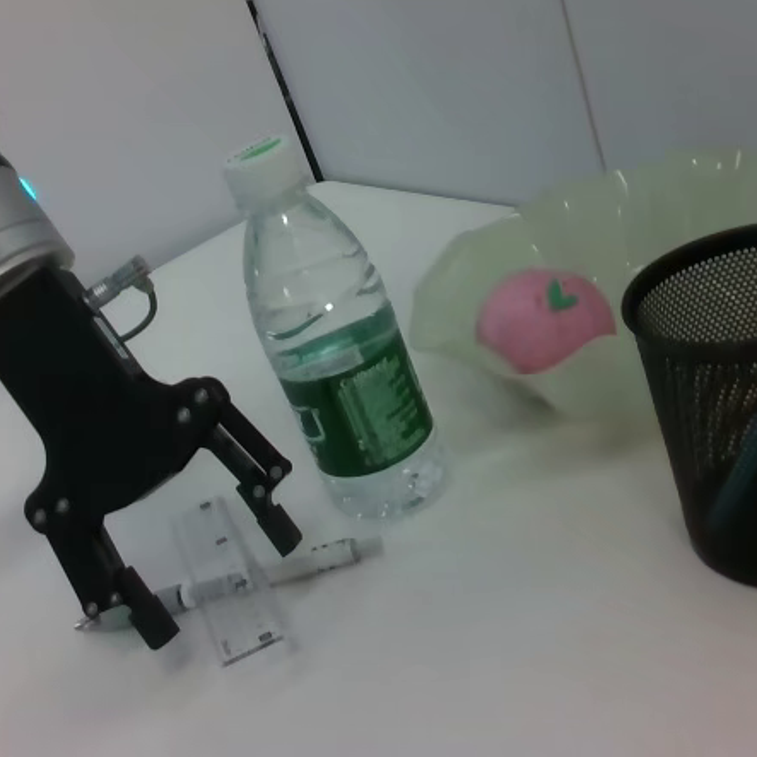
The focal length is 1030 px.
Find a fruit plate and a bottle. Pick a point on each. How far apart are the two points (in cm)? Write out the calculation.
Fruit plate: at (593, 231), depth: about 59.7 cm
Bottle: at (320, 305), depth: about 43.2 cm
Offset in the image plane: about 16.1 cm
Depth offset = 59.7 - 43.2 = 16.5 cm
Total distance = sqrt(offset in the image plane^2 + depth offset^2) = sqrt(16.1^2 + 16.5^2) = 23.1 cm
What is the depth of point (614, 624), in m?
0.379
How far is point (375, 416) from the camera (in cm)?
45.2
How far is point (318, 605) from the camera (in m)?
0.445
